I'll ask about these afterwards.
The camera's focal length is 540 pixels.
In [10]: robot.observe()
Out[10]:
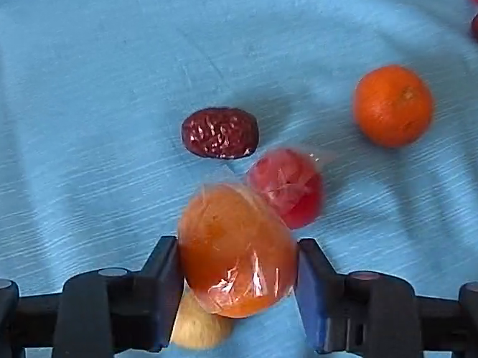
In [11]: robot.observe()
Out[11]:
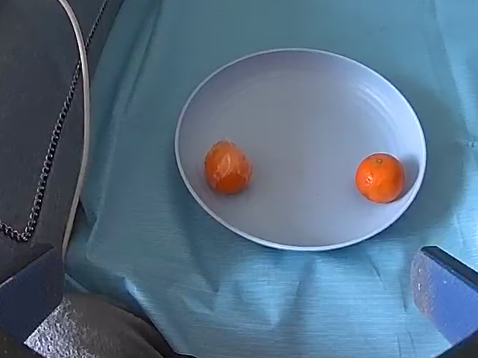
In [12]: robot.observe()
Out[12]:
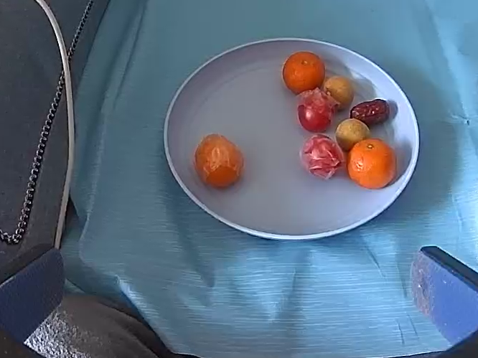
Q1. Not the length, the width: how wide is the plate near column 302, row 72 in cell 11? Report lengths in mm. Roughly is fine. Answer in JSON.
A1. {"value_mm": 202}

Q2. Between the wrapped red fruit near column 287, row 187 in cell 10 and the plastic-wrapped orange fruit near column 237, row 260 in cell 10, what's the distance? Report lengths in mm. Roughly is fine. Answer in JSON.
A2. {"value_mm": 72}

